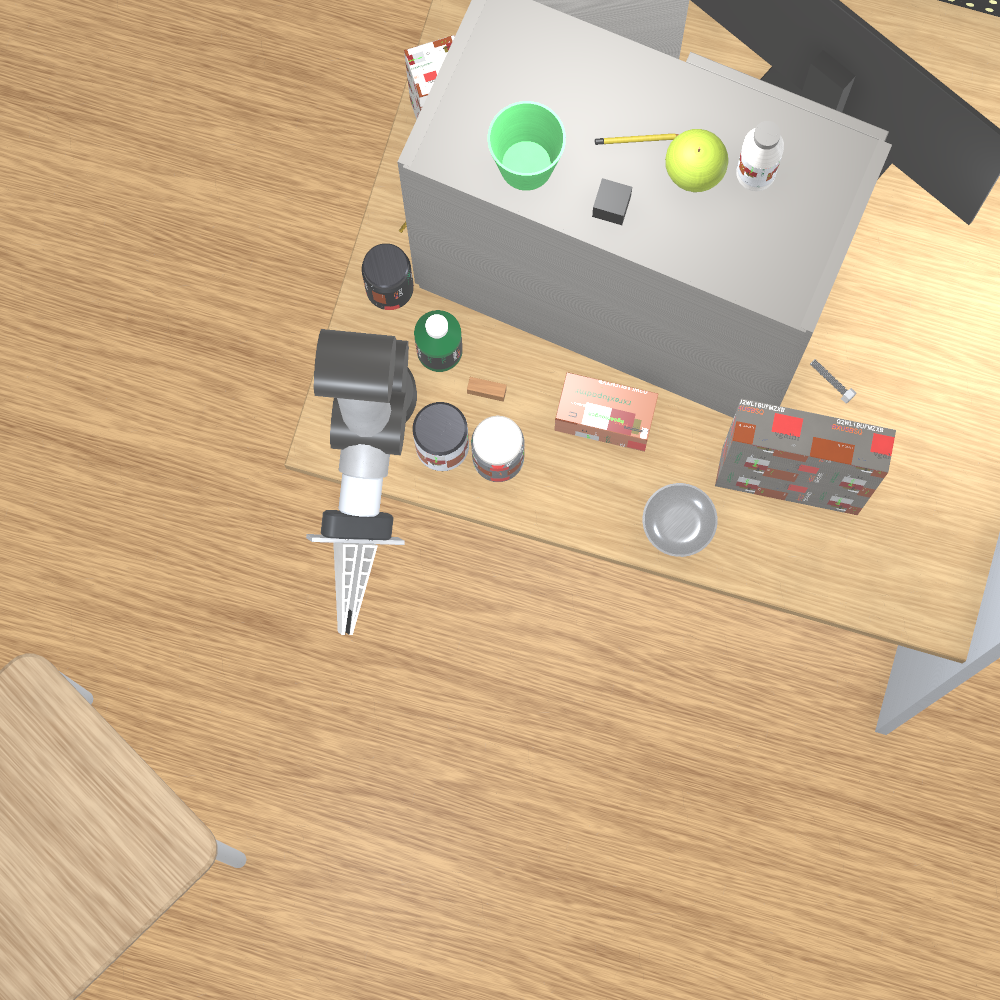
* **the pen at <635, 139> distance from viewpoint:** 3.0m
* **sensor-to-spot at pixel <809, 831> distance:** 4.2m
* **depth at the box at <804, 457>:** 3.1m
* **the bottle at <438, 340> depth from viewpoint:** 3.3m
